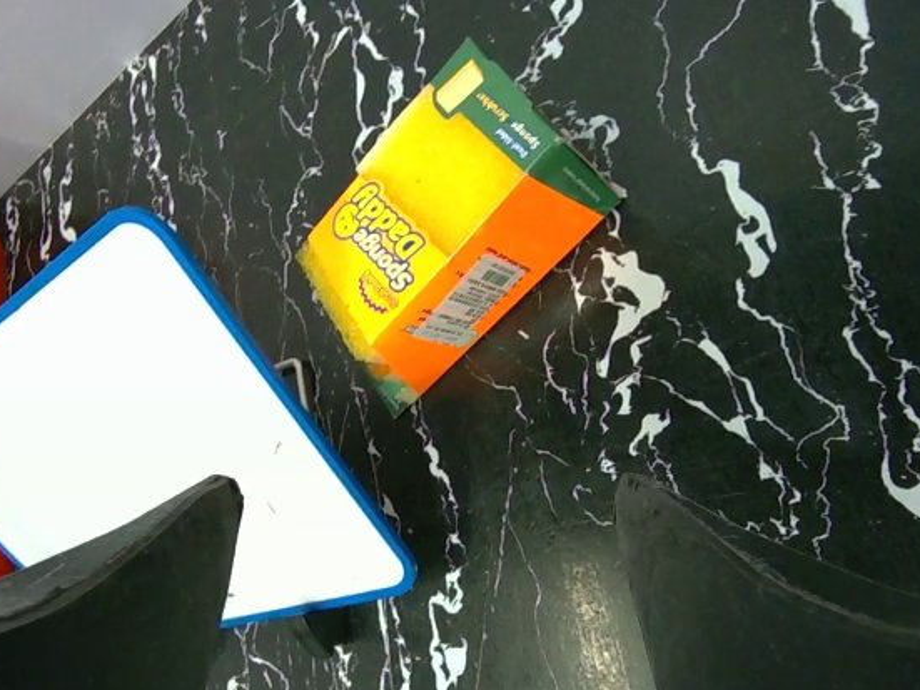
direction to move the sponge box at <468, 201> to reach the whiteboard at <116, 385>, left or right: left
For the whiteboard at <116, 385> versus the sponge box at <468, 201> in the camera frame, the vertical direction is down.
